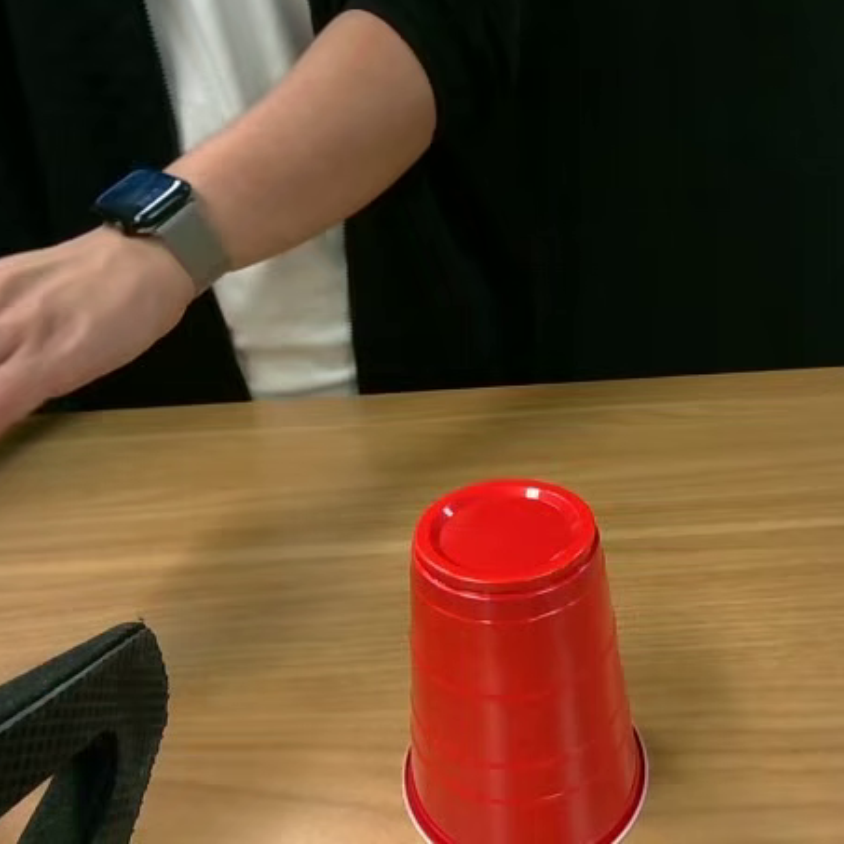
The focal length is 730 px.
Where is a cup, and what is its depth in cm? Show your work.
Pixel: (526, 755)
Opposite edges: (412, 662), (619, 662)
Size in the image = 619 - 412 = 207 px
Real size ~ 7.0 cm
Distance = focal length * real size / size in the image = 730 * 7.0 / 207 = 24.7 cm
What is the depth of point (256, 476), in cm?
52.5
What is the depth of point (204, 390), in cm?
70.1
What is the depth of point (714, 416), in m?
0.56
